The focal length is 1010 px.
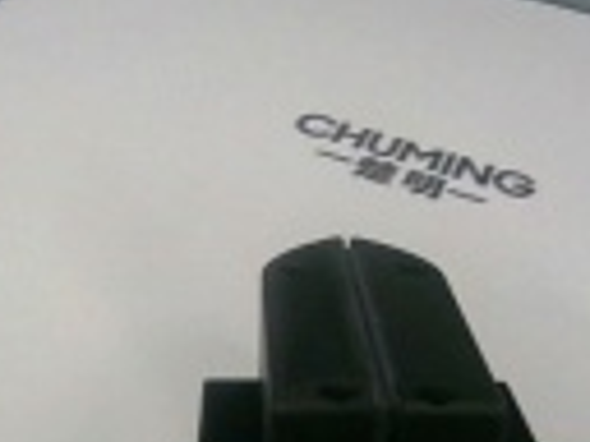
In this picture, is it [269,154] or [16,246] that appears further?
[269,154]

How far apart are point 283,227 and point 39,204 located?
3.5 cm

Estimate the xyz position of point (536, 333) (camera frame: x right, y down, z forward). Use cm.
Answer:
(3.2, 1.5, 13.5)

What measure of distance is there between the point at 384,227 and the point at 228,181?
25 millimetres

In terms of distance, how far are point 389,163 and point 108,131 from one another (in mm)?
45

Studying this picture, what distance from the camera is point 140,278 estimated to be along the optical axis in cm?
13.3

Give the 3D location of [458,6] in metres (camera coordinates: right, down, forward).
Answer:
(0.031, -0.041, 0.199)

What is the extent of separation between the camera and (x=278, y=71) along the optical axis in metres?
0.176

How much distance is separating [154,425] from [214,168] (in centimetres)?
5.1

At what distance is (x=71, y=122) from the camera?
160 millimetres

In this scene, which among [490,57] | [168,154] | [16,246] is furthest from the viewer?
[490,57]

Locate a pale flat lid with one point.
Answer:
(237, 264)

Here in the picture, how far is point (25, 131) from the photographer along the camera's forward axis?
0.157 metres

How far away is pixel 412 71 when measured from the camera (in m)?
0.180

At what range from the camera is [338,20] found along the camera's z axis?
7.53 inches

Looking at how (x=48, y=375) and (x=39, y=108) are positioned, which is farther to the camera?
(x=39, y=108)

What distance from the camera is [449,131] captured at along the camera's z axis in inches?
6.60

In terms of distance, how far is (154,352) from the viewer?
0.125 m
